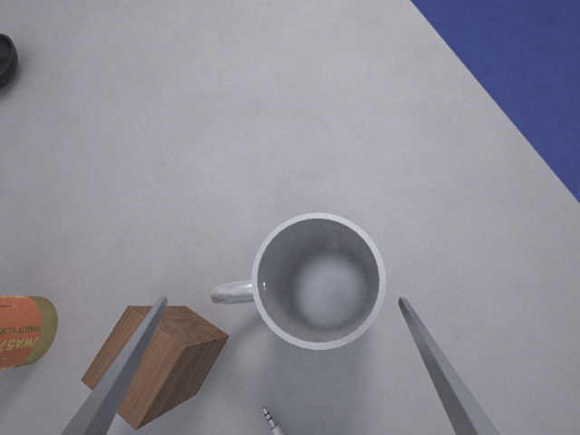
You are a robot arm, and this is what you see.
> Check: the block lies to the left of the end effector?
yes
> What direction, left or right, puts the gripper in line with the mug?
right
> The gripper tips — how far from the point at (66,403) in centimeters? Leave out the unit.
24.4
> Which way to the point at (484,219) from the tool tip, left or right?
right
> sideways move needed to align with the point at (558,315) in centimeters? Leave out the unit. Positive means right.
18.1
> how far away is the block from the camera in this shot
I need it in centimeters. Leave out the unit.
16.3
